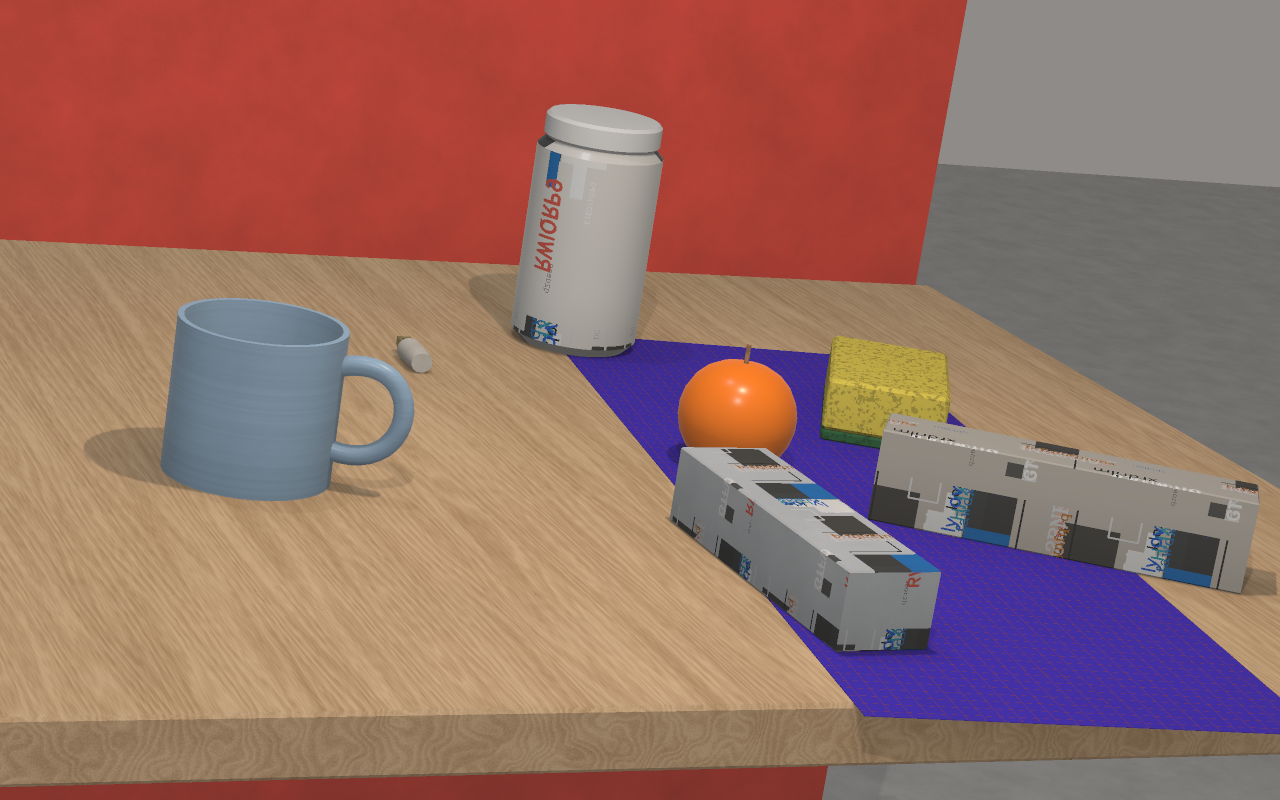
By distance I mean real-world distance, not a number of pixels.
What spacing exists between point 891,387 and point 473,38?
17.20 inches

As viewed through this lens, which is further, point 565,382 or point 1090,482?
point 565,382

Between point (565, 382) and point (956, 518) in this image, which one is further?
point (565, 382)

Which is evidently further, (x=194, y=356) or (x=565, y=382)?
(x=565, y=382)

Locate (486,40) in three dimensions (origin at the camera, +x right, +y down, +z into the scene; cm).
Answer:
(-10.0, -23.3, 197.1)

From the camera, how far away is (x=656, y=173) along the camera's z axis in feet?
5.825

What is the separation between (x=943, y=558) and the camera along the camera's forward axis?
1.520m

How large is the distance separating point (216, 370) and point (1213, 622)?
49.9 cm

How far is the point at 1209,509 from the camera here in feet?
5.019

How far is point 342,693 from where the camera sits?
122.7 centimetres

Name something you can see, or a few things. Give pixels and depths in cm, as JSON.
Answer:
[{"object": "jar", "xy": [588, 230], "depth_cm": 176.2}]

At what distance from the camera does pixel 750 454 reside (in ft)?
4.942

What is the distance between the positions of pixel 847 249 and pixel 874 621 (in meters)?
0.787

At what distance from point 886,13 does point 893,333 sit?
250 mm

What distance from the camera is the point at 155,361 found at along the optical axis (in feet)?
5.396

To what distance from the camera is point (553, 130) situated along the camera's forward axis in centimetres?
176.5

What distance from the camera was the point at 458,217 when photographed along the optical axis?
200.2 cm

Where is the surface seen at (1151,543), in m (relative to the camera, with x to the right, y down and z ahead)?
(0.259, 0.073, 1.539)
